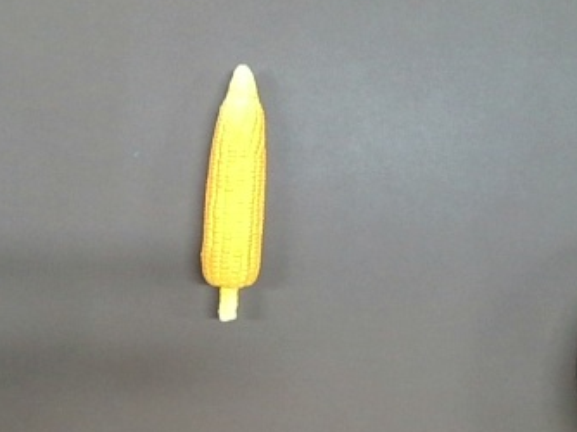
Question: I'm curious how long the corn is. Tell me briefly.
Answer: The true length of the corn, not its pixel size, is 0.212 m.

Question: How wide is the corn where the fingers would close on it? Tell me briefly.
Answer: The corn has a width of 0.046 m.

Question: what is distance of the corn to the camera
Tell me briefly.
Answer: In this image, the depth of the corn is roughly 0.532 m.

